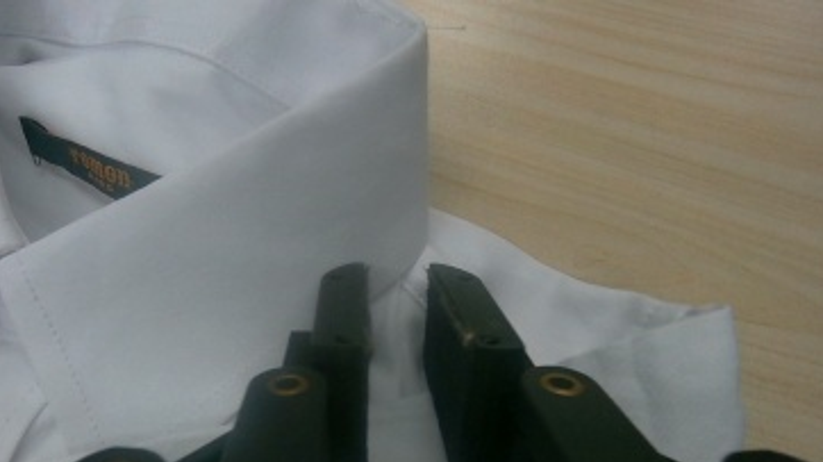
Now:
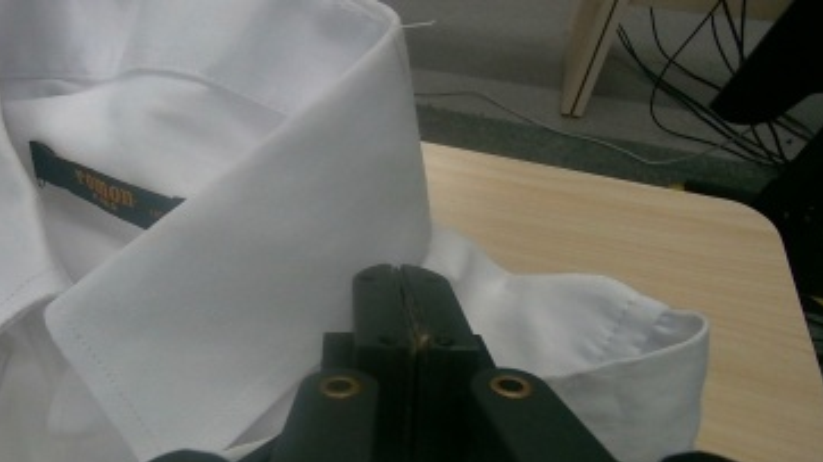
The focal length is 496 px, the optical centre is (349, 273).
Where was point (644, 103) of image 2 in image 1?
out of view
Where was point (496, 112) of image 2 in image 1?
out of view
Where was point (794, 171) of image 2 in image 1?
out of view
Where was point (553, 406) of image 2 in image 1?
on the gripper
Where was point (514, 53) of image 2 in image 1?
out of view
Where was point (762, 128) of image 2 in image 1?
out of view
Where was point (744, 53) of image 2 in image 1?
out of view
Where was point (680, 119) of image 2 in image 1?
out of view
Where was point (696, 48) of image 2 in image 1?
out of view
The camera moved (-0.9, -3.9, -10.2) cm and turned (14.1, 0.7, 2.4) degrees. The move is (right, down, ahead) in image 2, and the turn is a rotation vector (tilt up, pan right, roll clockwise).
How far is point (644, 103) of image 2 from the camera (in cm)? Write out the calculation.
Same point in image 1: out of view, so can't triangulate
Estimated depth ≈ 154.4 cm
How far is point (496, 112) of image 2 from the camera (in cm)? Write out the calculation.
Same point in image 1: out of view, so can't triangulate
Estimated depth ≈ 153.5 cm
